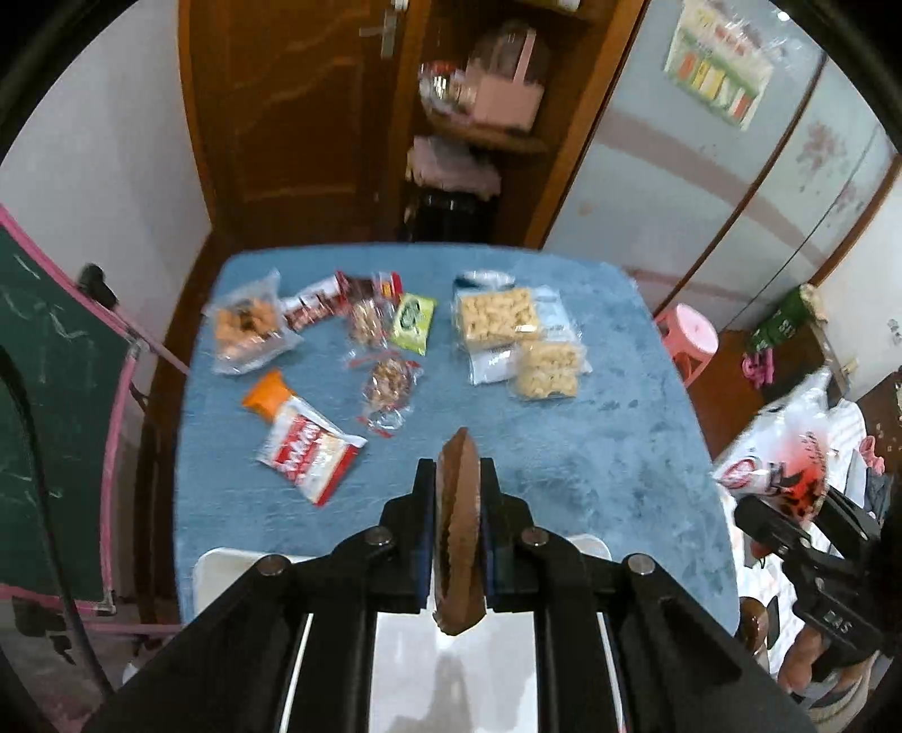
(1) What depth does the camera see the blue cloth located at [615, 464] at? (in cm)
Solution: Close to 36.9 centimeters.
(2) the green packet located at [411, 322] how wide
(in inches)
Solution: Somewhere near 1.7 inches.
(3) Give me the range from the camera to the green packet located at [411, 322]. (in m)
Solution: I'd say 0.399 meters.
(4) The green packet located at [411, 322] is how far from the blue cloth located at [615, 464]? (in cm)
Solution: Best guess: 29.4 centimeters.
